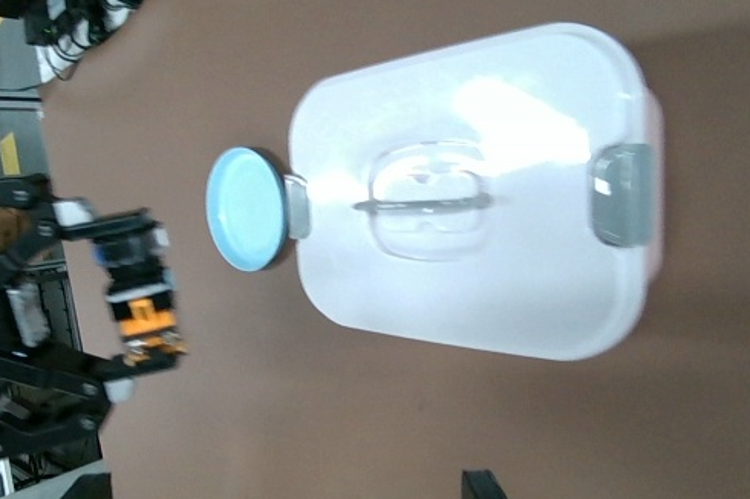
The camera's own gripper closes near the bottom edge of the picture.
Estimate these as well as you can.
Does the switch at x=146, y=308 lie closer than 41cm to the tips of the claw?
(A) Yes
(B) No

(A) Yes

